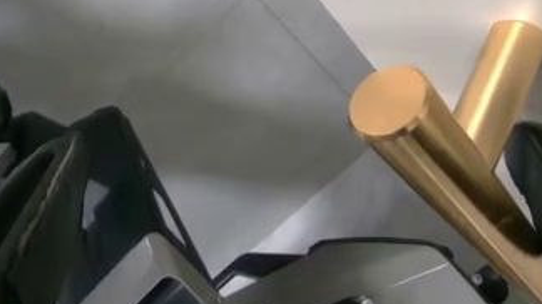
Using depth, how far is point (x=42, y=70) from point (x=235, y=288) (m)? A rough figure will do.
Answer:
0.38
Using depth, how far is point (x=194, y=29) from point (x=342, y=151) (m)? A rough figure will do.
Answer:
0.36
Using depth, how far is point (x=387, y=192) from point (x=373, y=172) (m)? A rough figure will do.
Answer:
0.05
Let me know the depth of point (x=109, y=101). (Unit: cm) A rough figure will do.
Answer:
73
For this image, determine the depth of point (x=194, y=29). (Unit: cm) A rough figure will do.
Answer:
68
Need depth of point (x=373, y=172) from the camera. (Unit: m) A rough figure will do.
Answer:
0.94
